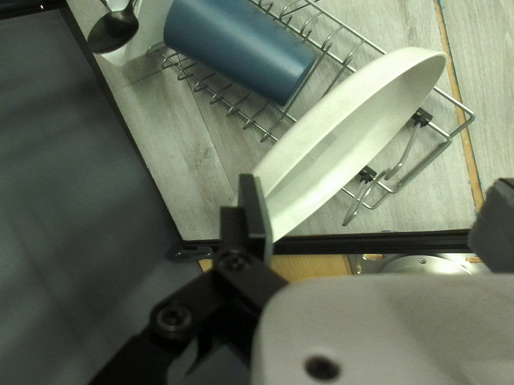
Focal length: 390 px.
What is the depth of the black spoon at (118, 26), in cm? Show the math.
Real span ≈ 4.4 cm
Opposite edges: (93, 26), (138, 26)
Apparent span = 138 - 93 = 45 px
Depth = focal length · real span / apparent span = 390 · 4.4 / 45 = 38.1 cm
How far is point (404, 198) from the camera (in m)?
0.467
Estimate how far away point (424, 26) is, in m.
0.373
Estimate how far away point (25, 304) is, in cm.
52.2
